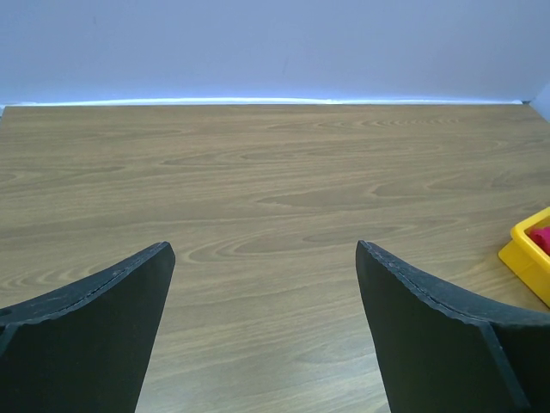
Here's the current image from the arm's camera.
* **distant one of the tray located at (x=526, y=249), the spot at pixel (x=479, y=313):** the tray located at (x=526, y=249)
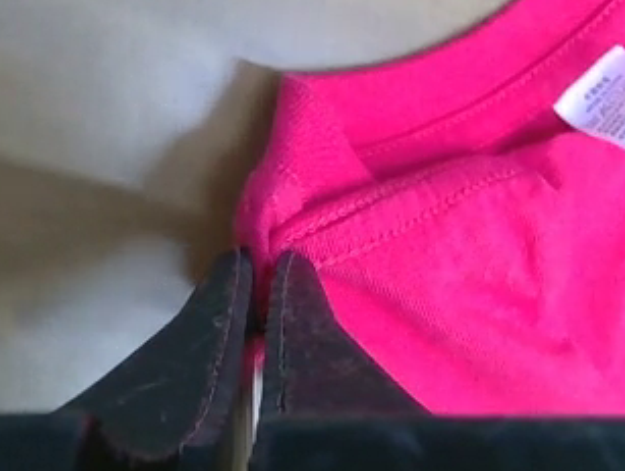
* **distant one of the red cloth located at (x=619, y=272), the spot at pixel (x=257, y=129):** the red cloth located at (x=619, y=272)
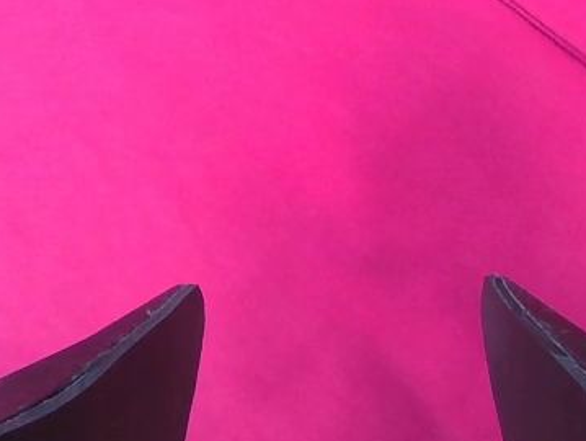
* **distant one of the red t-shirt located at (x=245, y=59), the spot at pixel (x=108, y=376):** the red t-shirt located at (x=245, y=59)
